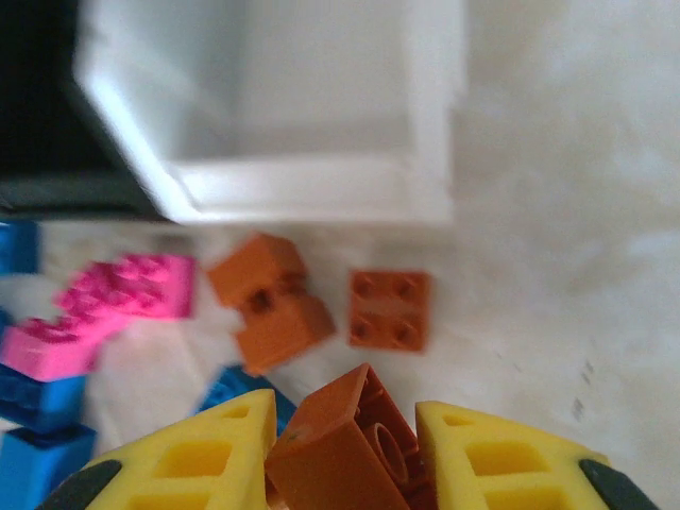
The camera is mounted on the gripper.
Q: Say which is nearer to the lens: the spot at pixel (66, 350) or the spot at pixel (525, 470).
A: the spot at pixel (525, 470)
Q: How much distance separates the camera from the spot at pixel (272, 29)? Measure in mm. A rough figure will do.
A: 209 mm
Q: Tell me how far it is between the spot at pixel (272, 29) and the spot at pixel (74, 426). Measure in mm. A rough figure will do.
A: 237 mm
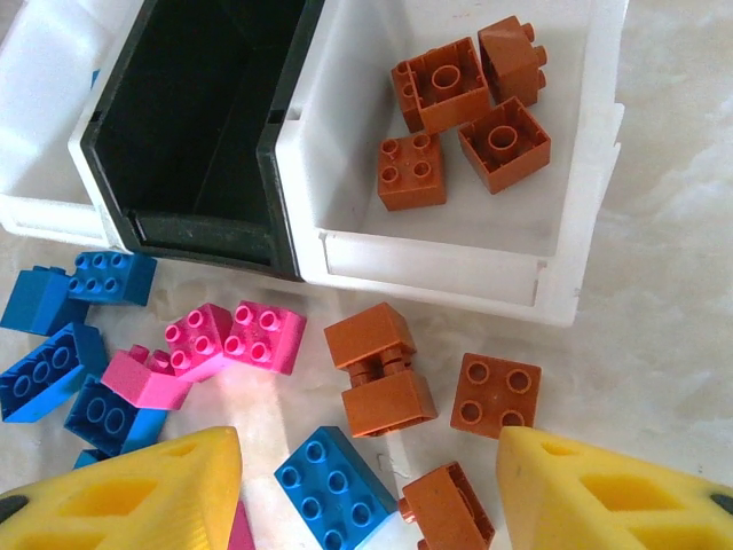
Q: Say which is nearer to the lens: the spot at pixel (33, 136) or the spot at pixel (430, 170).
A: the spot at pixel (430, 170)
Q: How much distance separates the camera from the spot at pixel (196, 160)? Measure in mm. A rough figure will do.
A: 288 mm
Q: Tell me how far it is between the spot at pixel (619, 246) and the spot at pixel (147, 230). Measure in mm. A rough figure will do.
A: 241 mm
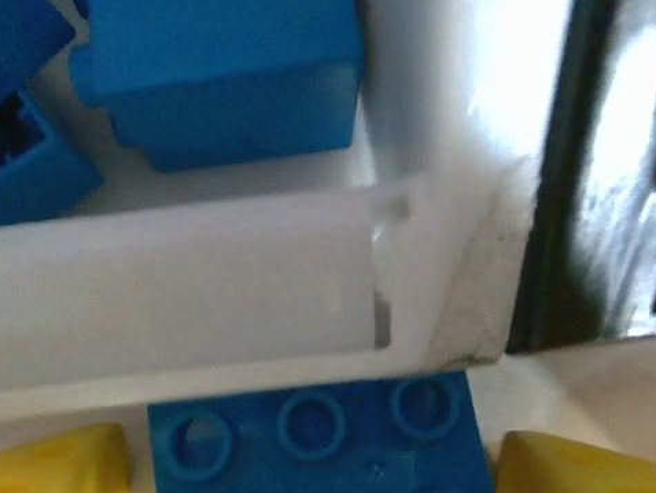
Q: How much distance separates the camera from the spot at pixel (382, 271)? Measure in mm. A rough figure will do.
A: 61 mm
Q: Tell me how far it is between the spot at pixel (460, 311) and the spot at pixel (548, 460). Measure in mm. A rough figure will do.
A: 32 mm
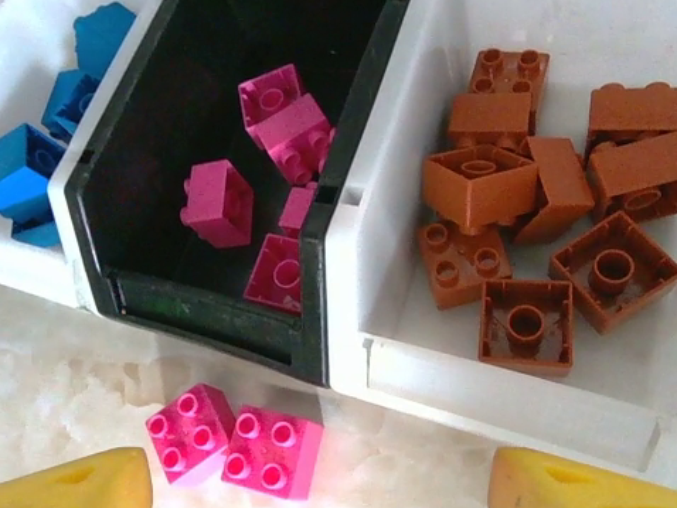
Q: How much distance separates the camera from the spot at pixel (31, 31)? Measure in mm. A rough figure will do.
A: 316 mm
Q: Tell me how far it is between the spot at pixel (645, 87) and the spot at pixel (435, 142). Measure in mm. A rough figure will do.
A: 84 mm
